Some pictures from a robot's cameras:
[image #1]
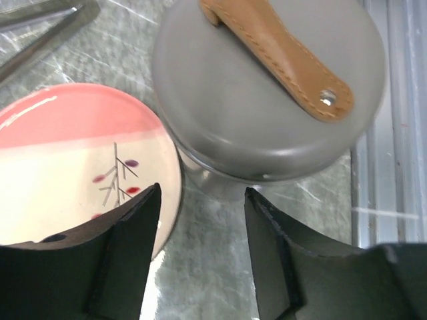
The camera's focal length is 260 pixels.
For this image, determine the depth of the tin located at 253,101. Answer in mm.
102mm

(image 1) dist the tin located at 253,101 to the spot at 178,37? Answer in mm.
43mm

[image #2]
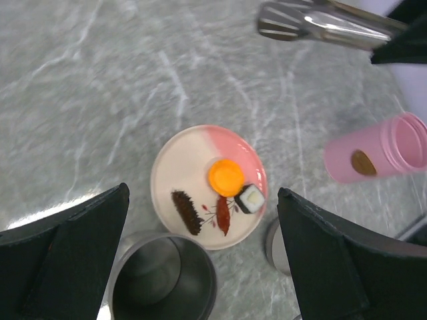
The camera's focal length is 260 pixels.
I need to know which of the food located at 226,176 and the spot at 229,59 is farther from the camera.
the spot at 229,59

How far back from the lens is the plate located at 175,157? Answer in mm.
432mm

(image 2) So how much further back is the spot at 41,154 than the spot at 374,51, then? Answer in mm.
52mm

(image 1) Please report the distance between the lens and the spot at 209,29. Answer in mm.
108mm

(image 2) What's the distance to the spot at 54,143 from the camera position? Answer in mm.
377mm

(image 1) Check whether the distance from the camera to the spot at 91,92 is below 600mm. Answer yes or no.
yes

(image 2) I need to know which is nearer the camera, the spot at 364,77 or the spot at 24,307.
the spot at 24,307

